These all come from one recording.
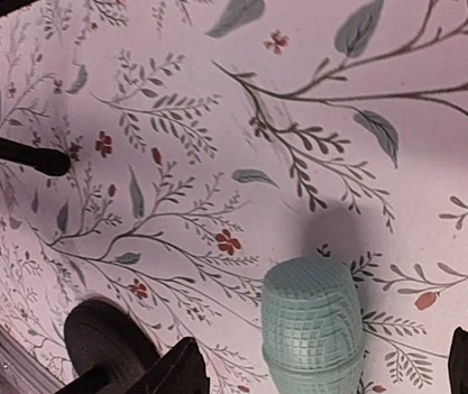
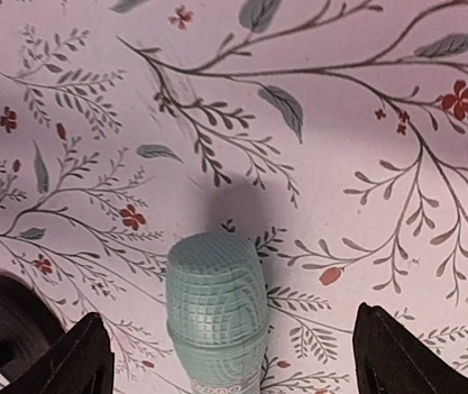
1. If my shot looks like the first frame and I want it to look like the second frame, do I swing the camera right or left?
right
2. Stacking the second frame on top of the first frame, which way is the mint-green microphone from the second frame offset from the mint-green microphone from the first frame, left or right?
left
